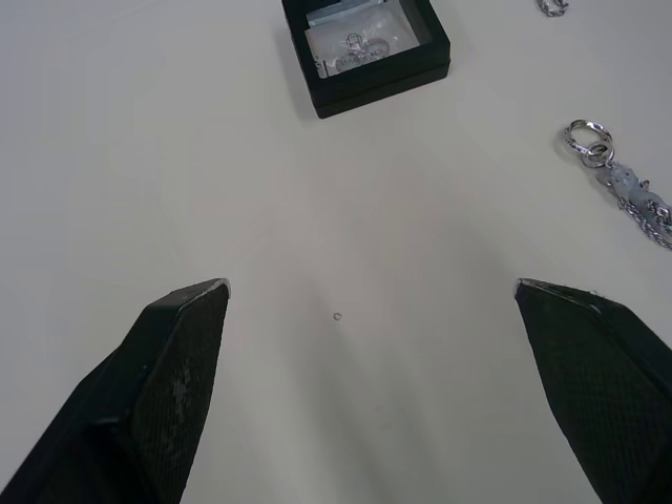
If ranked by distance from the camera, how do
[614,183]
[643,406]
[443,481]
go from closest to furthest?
[643,406] → [443,481] → [614,183]

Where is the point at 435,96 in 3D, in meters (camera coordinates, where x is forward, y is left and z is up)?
(0.205, -0.049, 0.077)

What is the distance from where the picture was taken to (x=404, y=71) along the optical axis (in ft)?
0.643

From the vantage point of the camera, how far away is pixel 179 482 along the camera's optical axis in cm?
6.8

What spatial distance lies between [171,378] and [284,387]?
0.106 metres

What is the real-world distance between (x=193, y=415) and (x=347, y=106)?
6.69 inches

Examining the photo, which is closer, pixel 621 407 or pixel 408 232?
pixel 621 407

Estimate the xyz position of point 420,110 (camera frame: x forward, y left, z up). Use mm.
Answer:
(203, -42, 69)

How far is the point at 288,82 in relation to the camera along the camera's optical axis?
22.5 cm

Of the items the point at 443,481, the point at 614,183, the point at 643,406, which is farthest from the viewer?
the point at 614,183

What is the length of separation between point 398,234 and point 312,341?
0.058m

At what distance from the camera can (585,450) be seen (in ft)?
0.244

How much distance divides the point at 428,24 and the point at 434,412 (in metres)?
0.173

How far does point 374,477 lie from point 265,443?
4.3 cm

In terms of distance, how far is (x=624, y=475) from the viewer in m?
0.065

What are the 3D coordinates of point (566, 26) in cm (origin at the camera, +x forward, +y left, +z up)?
(20.3, -11.4, 11.1)

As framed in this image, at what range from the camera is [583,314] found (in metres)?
0.074

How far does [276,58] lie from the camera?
233 mm

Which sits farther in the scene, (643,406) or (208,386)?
(208,386)

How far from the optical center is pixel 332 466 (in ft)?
0.504

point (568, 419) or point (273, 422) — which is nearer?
point (568, 419)

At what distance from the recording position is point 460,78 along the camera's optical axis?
206 mm
